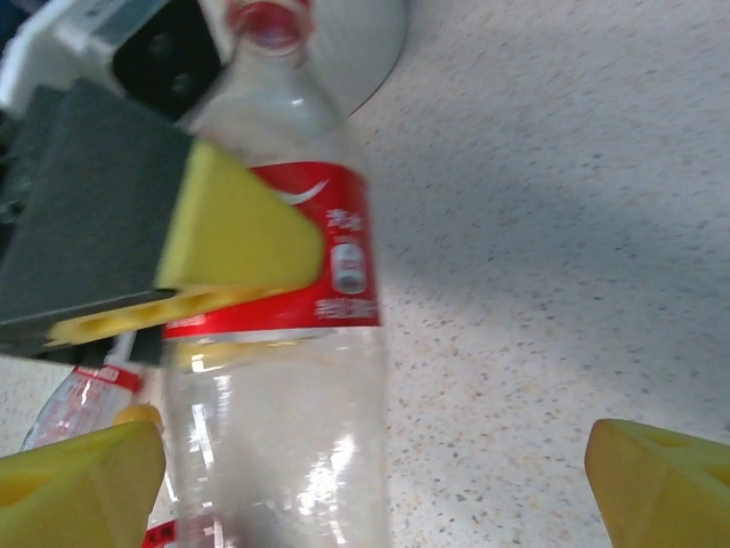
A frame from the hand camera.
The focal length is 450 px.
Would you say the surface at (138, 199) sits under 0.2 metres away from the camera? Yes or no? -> Yes
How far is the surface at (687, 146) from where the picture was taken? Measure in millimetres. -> Roughly 257 millimetres
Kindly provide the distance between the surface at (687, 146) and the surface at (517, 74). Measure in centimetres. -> Roughly 13.0 centimetres
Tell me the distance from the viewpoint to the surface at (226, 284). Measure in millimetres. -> Roughly 96 millimetres
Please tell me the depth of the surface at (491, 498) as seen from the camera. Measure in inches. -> Roughly 8.9 inches
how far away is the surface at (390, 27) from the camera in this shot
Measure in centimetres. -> Roughly 37.2 centimetres
